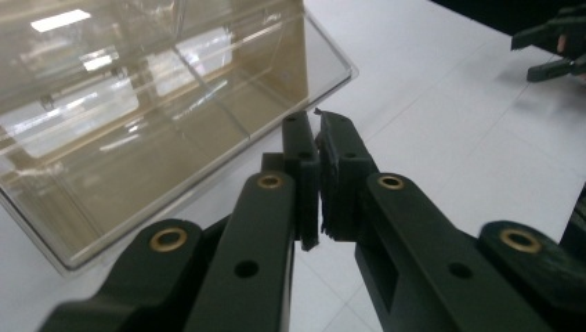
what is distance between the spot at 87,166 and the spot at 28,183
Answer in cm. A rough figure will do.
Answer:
5 centimeters
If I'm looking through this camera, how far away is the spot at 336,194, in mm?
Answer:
89 millimeters
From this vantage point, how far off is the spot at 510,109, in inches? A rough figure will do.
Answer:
16 inches
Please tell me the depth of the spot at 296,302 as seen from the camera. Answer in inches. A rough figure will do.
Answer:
9 inches
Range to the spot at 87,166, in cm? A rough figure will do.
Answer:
28 centimeters
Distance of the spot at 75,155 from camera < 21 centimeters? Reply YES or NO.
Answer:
NO
